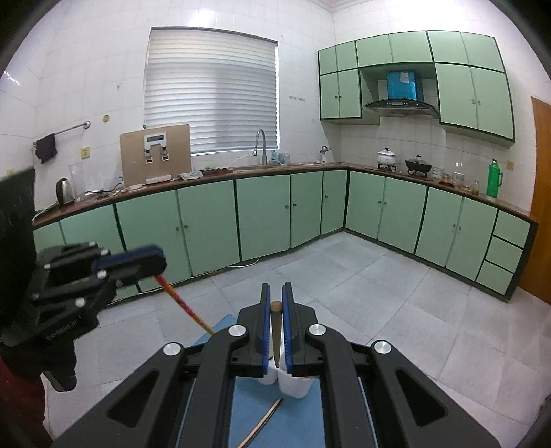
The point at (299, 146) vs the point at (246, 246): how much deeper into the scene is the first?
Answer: About 0.64m.
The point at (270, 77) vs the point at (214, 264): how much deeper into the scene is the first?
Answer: About 0.25m.
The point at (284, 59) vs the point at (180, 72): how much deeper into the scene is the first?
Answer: About 0.50m.
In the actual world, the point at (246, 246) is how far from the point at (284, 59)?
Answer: About 2.15m.
